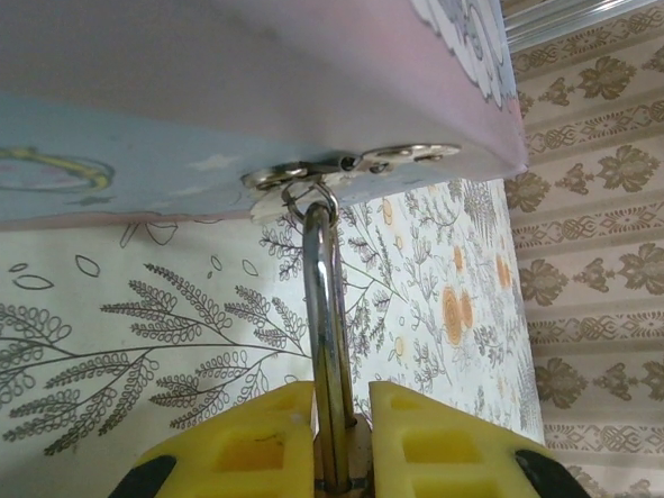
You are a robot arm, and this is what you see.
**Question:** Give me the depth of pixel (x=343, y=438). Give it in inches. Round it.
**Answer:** 3 inches.

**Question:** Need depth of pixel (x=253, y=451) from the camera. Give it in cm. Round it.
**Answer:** 7 centimeters.

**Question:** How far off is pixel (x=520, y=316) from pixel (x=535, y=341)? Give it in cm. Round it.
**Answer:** 10 centimeters.

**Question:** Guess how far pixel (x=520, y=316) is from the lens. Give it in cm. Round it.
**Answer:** 55 centimeters.

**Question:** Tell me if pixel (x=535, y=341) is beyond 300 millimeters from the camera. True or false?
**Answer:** True.

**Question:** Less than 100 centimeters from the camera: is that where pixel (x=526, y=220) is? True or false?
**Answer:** True.

